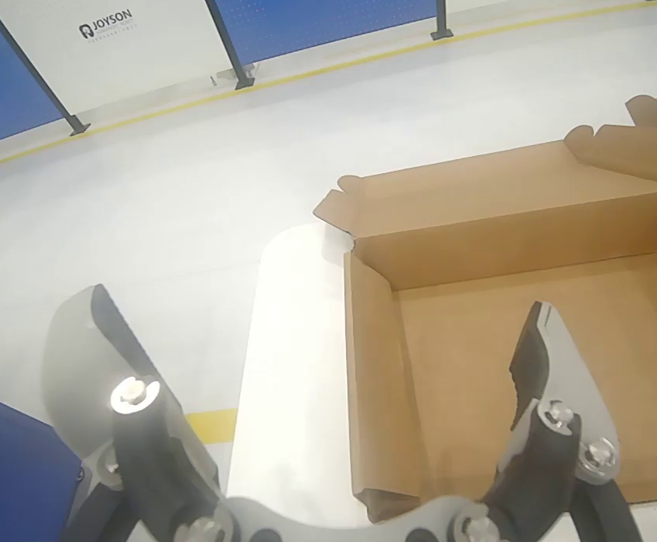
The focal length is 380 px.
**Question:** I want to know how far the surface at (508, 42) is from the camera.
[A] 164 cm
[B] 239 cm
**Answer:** B

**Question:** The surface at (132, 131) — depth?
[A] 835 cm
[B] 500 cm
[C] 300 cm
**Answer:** C

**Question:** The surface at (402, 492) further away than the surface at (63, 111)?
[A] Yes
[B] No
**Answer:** B

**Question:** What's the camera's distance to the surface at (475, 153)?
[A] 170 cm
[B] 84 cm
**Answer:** A

